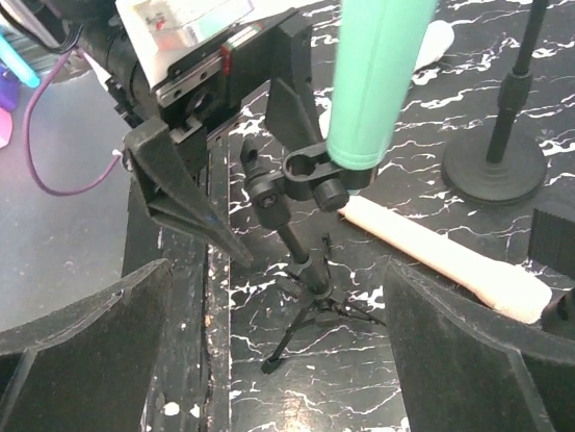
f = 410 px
distance the surface at 372,371 and the surface at 253,375
I need it in inches.
5.0 inches.

Distance of the surface at 321,138 from the lens in inches?
11.7 inches.

Taking depth into account, what's the distance between the surface at 408,4 and the surface at 250,69 in inches?
5.4 inches.

Find the depth of the surface at 372,371. I need it in inches.
16.0 inches.

